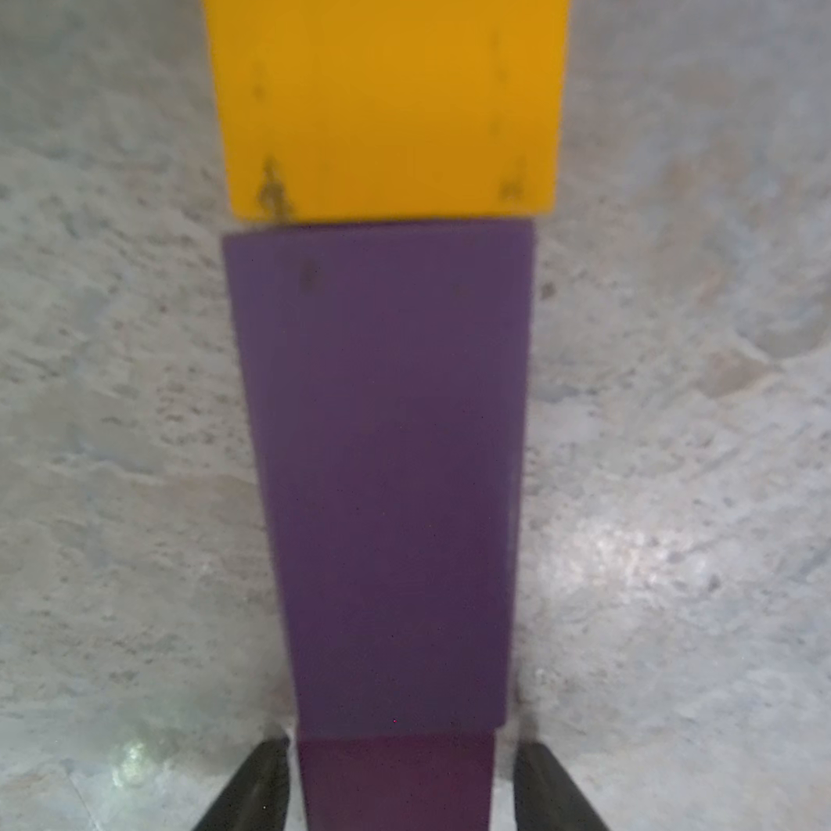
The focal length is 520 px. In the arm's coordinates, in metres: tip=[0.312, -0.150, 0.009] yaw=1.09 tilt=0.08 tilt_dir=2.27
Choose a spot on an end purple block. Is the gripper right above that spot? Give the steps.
End purple block: at (398, 815)
Where the gripper would land: (404, 762)
Offset right in the image: about -0.001 m
Offset up in the image: about 0.006 m, ignoring height (the point only appears below the landing spot because of the viewpoint)
Image right, in the arm's axes = (cos(yaw), sin(yaw)) = (cos(1.09), sin(1.09)) = (0.462, 0.887)
Image up, in the arm's axes = (-sin(yaw), cos(yaw)) = (-0.887, 0.462)
Move = offset right * image right + offset up * image up = -0.001 * (0.462, 0.887) + 0.006 * (-0.887, 0.462) = (-0.006, 0.002) m
Goal = tip + move = (0.312, -0.150) + (-0.006, 0.002) = (0.306, -0.148) m
Distance to move = sqrt((-0.006)^2 + 0.002^2) = 0.006 m
Lined up (within 0.02 m)? 0.006 < 0.02, so yes
